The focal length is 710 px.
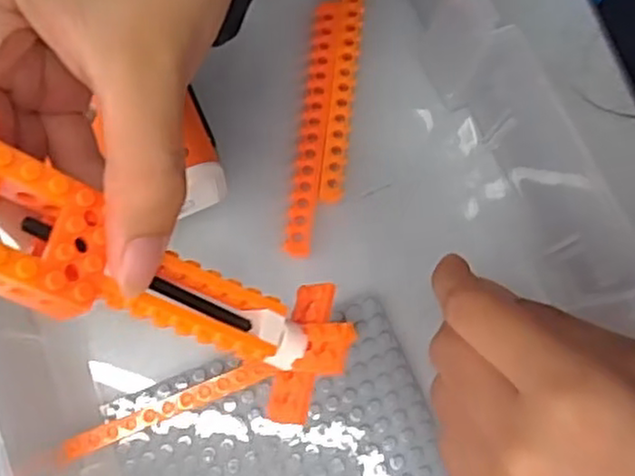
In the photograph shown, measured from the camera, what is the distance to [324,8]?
1.123 ft

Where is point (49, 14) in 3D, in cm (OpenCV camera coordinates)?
(-6.8, -5.7, 17.3)

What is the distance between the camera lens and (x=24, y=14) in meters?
0.172

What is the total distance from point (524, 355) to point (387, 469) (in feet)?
0.373

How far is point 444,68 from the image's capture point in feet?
1.078

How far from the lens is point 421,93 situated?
1.118 feet

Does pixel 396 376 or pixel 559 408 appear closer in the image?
pixel 559 408

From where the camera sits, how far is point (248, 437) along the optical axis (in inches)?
11.74

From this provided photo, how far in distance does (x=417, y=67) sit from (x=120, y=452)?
221mm

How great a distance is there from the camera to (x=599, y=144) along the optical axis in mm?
323

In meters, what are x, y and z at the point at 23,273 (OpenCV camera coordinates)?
(-0.073, 0.009, 0.172)

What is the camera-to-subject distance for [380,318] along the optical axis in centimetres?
31.5

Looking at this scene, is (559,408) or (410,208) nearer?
(559,408)

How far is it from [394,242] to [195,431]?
4.68 inches

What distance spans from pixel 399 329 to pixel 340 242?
46 millimetres

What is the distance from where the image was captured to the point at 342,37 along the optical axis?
340 mm

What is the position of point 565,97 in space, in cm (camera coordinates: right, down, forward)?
(11.3, -6.5, 32.4)

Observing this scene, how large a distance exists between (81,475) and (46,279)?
14.2cm

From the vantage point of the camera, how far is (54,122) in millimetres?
215

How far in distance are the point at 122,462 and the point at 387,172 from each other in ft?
0.556
